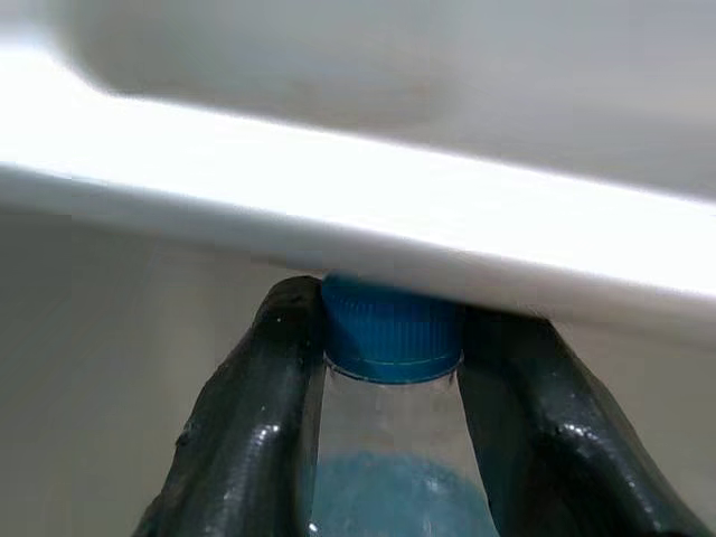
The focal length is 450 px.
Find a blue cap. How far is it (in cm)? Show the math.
Pixel: (392, 336)
Edges: (329, 323), (460, 352)
Apparent size = sqrt((460 - 329)**2 + (352 - 323)**2) = 134 px
True size ~ 2.5 cm
Distance from the camera = focal length * true size / apparent size = 450 * 2.5 / 134 = 8.4 cm
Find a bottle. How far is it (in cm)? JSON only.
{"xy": [396, 469], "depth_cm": 9.5}
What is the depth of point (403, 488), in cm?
9.7
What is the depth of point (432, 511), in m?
0.10
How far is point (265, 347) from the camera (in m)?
0.07
